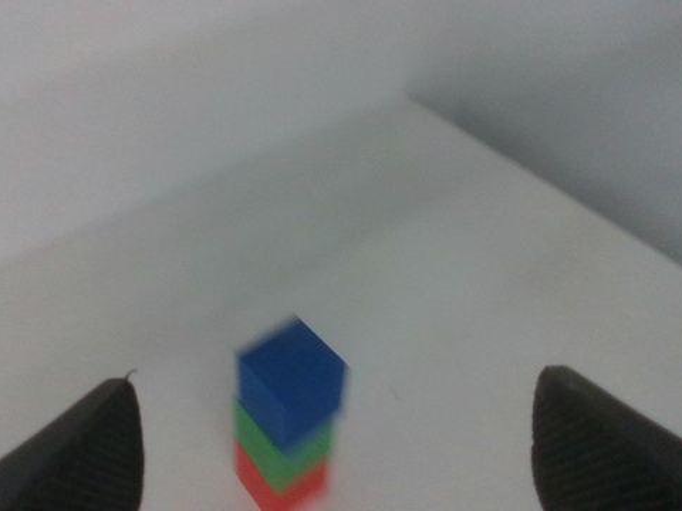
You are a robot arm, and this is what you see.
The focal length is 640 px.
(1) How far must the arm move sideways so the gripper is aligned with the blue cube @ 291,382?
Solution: Left by 1.9 centimeters.
